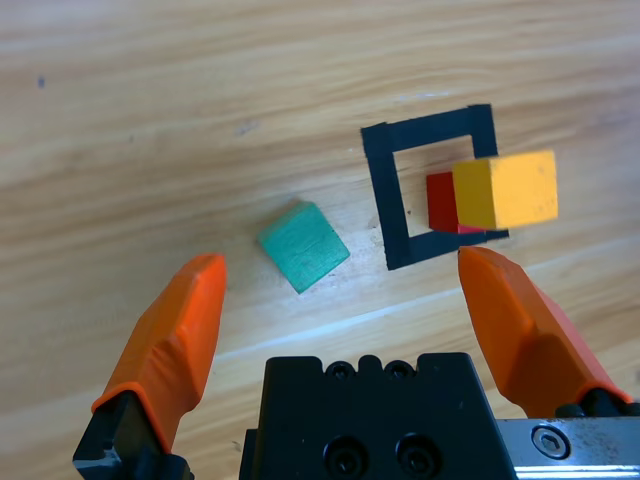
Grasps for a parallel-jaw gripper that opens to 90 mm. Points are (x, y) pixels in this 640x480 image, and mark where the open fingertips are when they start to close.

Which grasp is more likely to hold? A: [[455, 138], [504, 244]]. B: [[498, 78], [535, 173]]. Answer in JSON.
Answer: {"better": "A", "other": "slips"}

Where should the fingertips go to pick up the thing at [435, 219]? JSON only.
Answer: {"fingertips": [[479, 119], [501, 256]]}

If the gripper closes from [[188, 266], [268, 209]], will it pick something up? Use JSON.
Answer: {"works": false, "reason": "finger_hits_object"}

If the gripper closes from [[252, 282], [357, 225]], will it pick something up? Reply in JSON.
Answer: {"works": true}

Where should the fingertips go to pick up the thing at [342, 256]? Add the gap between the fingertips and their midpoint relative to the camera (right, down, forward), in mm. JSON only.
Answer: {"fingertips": [[261, 271], [336, 215]], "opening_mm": 62, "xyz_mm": [-13, 0, 262]}

